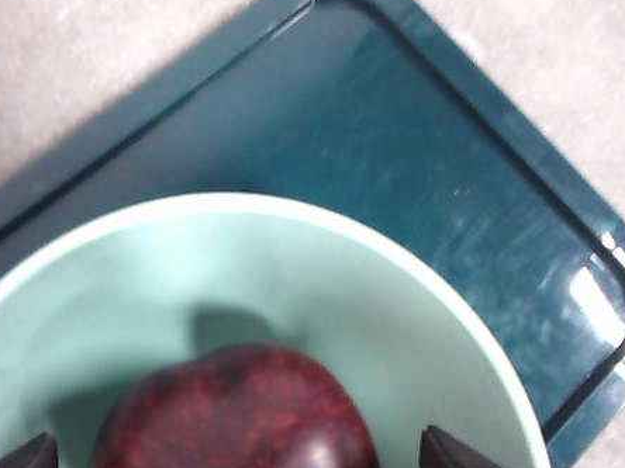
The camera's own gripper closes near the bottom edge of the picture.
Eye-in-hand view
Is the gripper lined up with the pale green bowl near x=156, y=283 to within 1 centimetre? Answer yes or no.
No.

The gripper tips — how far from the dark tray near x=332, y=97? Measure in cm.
12

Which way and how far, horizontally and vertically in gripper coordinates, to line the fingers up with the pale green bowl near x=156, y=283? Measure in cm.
2 left; 2 up

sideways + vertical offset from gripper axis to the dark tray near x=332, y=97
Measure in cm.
3 right; 6 up

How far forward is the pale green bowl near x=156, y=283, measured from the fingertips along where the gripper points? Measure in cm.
4

